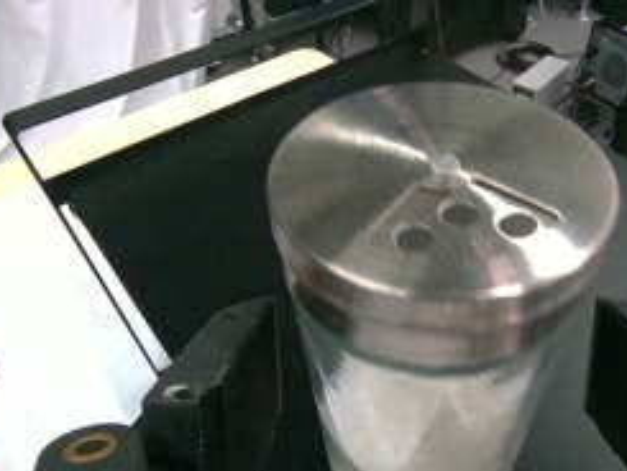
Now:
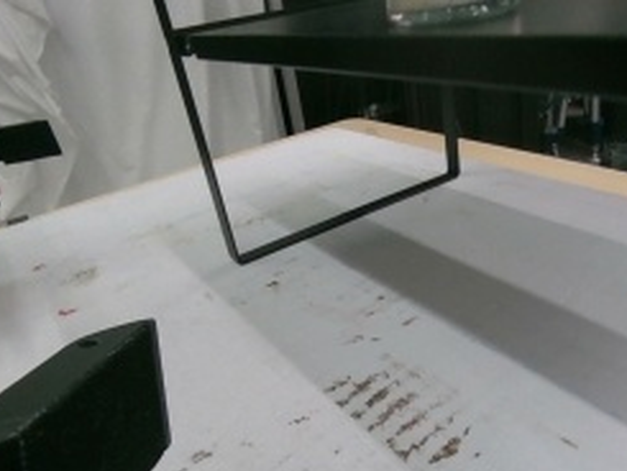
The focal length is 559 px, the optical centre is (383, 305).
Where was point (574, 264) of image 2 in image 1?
hidden
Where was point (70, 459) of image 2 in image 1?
on the gripper
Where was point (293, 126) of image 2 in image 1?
out of view
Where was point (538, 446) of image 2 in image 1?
out of view
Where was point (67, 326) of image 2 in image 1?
out of view
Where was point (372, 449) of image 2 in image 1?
out of view
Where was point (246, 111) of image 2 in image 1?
out of view
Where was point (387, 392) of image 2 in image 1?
out of view
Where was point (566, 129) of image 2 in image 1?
out of view
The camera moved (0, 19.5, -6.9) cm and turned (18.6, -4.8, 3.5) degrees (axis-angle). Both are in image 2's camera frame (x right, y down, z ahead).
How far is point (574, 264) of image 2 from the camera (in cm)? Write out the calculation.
Match in image 1: hidden, so can't triangulate
Depth by eye ≈ 33.5 cm
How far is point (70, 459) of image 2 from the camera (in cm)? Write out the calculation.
Match in image 1: it moves with the camera, so can't triangulate
Depth by eye ≈ 6.7 cm
